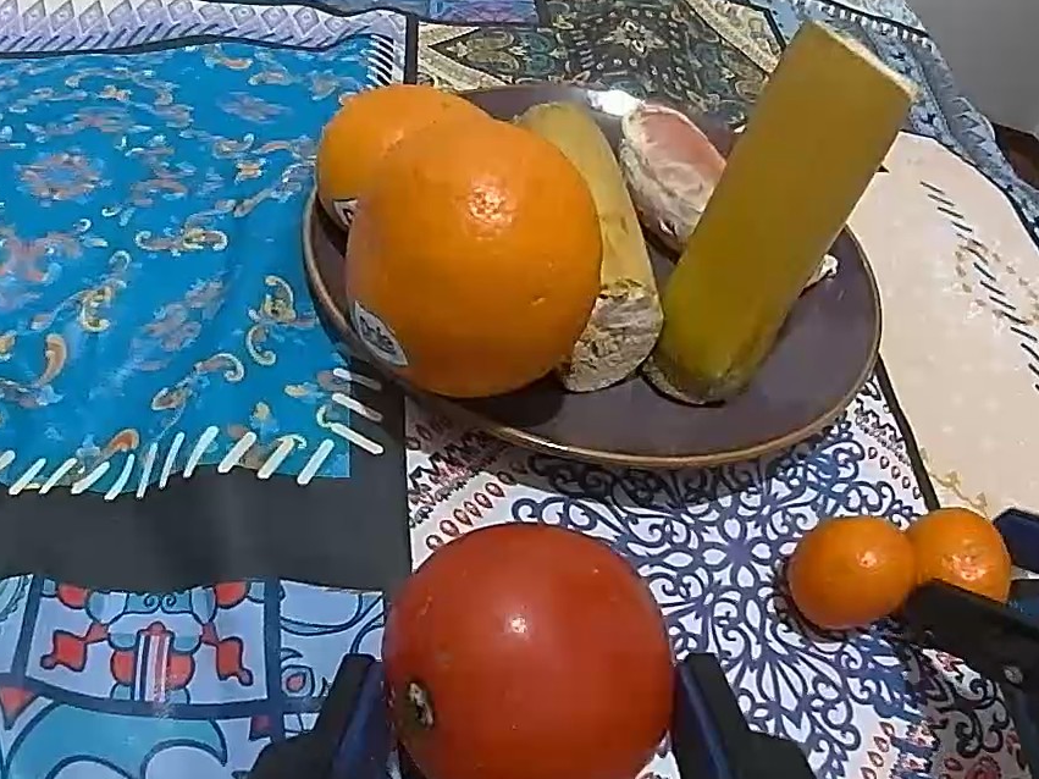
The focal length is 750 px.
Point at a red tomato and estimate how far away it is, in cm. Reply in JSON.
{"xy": [529, 667], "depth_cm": 9.8}
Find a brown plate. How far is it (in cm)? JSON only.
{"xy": [821, 364], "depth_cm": 21.9}
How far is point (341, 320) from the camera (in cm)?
19.4
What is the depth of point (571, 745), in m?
0.098
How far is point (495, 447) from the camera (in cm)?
20.1
